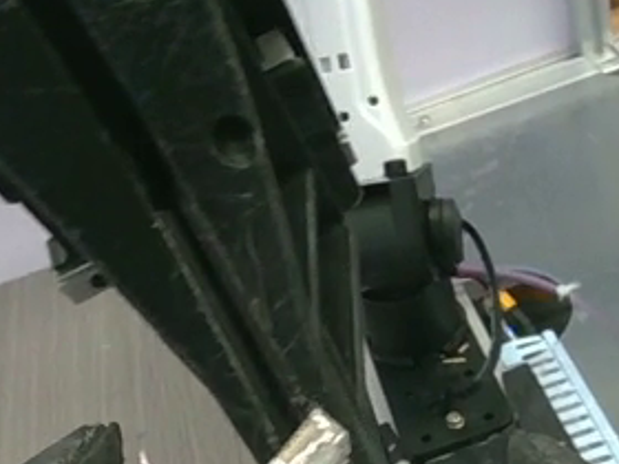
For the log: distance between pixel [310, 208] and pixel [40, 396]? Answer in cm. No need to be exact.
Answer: Close to 57 centimetres.
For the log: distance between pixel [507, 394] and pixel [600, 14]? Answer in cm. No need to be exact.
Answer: Close to 42 centimetres.
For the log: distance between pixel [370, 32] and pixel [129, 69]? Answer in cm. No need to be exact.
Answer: Close to 38 centimetres.
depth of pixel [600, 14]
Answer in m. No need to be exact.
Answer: I'd estimate 0.87 metres.
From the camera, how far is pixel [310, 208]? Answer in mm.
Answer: 212 millimetres.
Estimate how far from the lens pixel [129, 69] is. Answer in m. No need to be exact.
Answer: About 0.17 metres from the camera.
